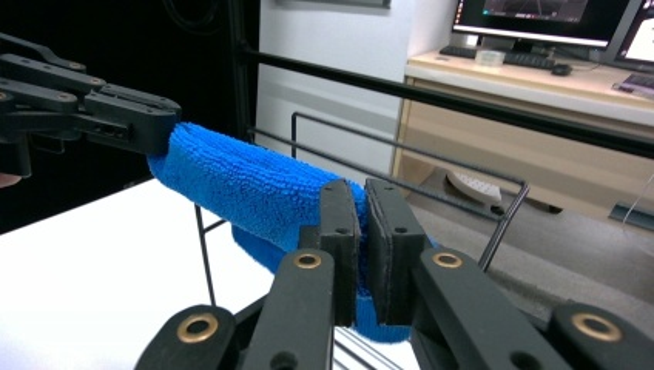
Looking at the cloth at 247,188 and the spot at pixel 128,85, the one further back is the spot at pixel 128,85.
Looking at the spot at pixel 545,298 and the spot at pixel 492,23, the one further back is the spot at pixel 492,23.
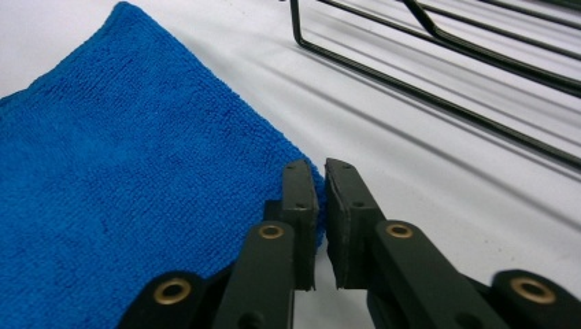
Looking at the cloth at 124,170 and the spot at pixel 444,302, the one further back is the cloth at 124,170.
Looking at the spot at pixel 455,69 and the spot at pixel 539,203, the one further back is the spot at pixel 455,69.
